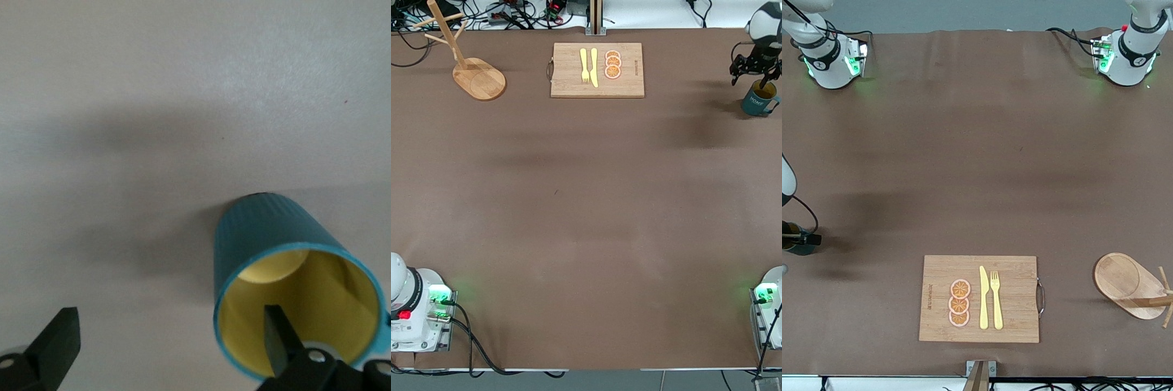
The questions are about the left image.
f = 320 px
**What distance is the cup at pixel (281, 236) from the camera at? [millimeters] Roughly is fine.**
158 mm.

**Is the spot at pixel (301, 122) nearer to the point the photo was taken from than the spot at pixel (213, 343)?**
Yes.

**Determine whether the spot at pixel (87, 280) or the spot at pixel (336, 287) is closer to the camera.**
The spot at pixel (336, 287).

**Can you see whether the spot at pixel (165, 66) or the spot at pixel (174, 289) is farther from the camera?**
The spot at pixel (174, 289).

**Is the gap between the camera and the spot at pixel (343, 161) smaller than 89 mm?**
No.

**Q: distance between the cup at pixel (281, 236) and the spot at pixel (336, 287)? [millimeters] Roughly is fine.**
67 mm.

